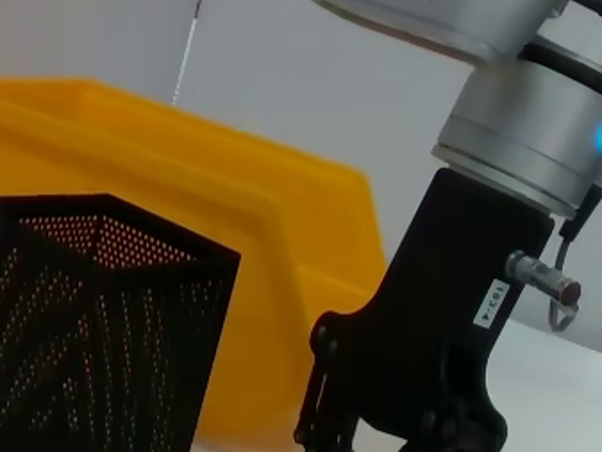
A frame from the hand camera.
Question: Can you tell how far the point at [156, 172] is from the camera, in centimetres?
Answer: 47.9 centimetres

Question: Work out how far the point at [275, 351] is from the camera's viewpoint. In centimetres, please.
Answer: 47.4 centimetres

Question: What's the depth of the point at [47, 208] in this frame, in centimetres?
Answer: 41.1 centimetres

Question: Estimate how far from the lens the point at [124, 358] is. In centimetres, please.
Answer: 36.1 centimetres

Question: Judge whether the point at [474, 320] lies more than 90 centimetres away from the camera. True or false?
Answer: False

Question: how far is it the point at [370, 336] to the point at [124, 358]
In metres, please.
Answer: 0.091 metres

